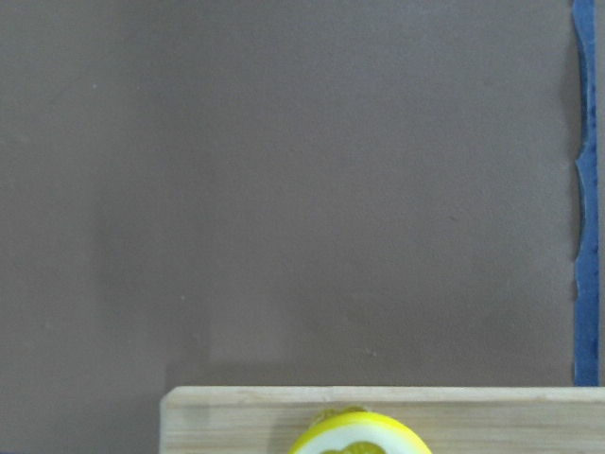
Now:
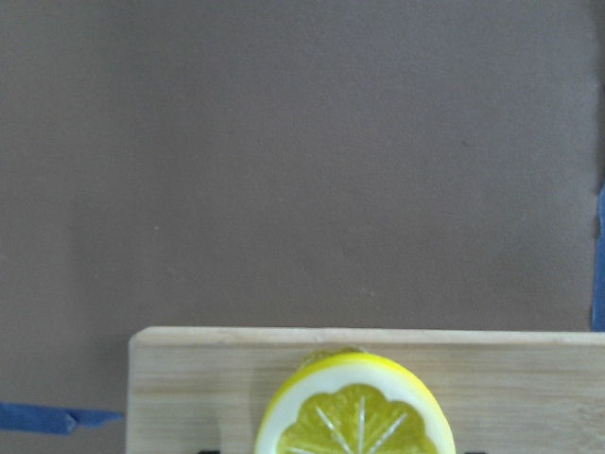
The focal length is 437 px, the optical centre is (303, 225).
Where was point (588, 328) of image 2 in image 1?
[571, 382]
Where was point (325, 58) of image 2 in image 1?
[328, 146]
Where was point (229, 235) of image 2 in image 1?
[247, 302]
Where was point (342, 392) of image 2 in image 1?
[348, 449]
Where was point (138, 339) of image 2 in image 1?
[168, 400]
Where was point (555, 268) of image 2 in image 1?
[538, 328]
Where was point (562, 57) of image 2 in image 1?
[537, 140]
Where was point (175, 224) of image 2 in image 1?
[200, 294]
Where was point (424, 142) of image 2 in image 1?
[417, 217]
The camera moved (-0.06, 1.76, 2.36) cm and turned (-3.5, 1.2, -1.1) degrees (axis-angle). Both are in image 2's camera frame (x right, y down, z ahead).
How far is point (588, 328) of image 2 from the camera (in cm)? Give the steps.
Match in image 1: (571, 382)
Lens distortion: small
Without the rotation = (571, 382) rotated by (3.5, -1.2, 1.1) degrees = (551, 356)
Shift in x = 551 - 588 = -37 px
Pixels from centre = 551 - 303 = 248 px
Depth = (focal length * move right - pixels from centre * move ahead) / shift = (437 * (-0.06) - 248 * 2.36) / (-37) = (-26.22 - 585.28) / (-37) = -611.5 / (-37) = 16.5 cm
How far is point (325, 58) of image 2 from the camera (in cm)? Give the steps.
Match in image 1: (328, 146)
Lens distortion: small
Without the rotation = (328, 146) rotated by (3.5, -1.2, 1.1) degrees = (321, 119)
Shift in y = 119 - 58 = 61 px
Pixels from centre = 119 - 225 = -106 px
Depth = (focal length * move down - pixels from centre * move ahead) / shift = (437 * 1.76 - (-106) * 2.36) / 61 = (769.12 - (-250.16)) / 61 = 1019.28 / 61 = 16.7 cm
